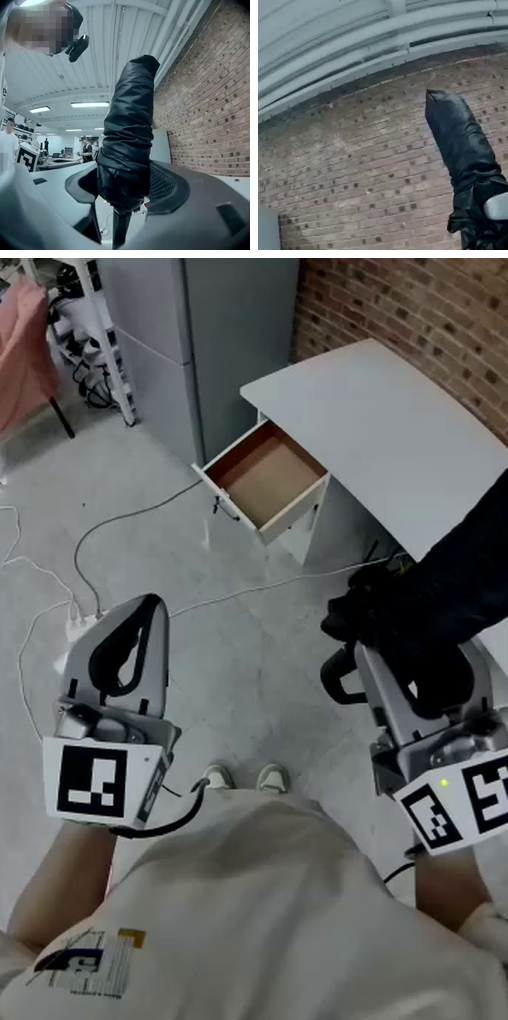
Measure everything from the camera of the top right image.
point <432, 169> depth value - 50.4 in.
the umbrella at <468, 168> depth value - 8.5 in.
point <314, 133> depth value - 60.6 in.
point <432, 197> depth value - 46.6 in.
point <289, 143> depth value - 60.0 in.
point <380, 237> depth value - 42.1 in.
